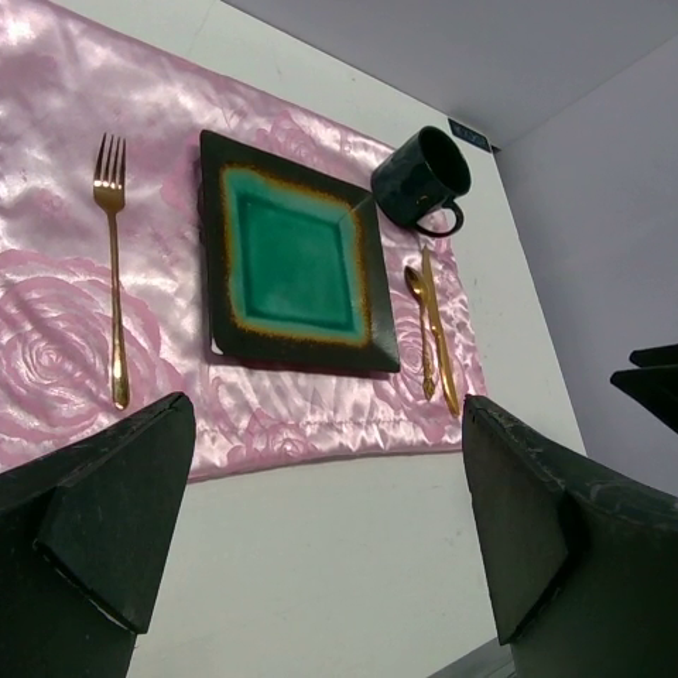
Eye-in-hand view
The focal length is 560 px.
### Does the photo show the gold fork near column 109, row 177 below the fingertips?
no

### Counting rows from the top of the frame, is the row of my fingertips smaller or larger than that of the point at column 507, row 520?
smaller

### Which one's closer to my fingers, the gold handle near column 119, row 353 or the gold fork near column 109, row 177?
the gold handle

